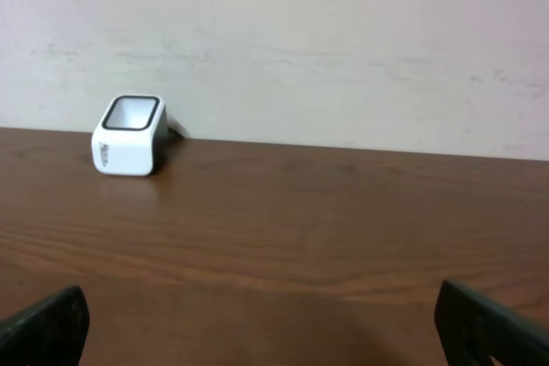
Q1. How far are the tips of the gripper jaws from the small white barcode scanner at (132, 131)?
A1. 43.5 cm

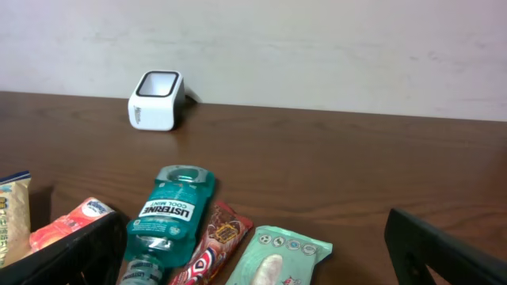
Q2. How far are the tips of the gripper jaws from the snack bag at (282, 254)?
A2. 15.6 cm

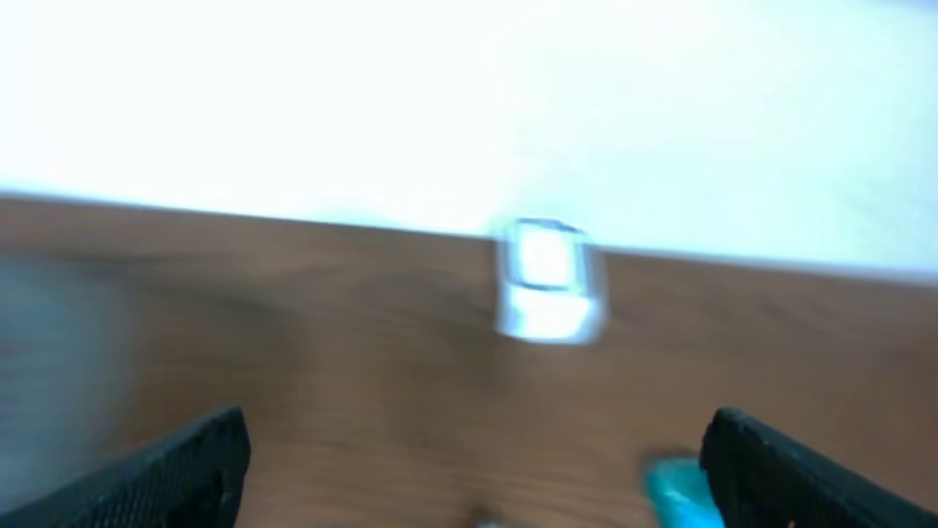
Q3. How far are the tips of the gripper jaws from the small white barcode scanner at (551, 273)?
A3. 43.5 cm

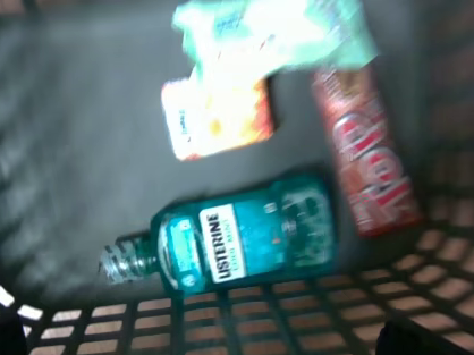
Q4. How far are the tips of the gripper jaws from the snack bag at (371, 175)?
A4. 24.1 cm

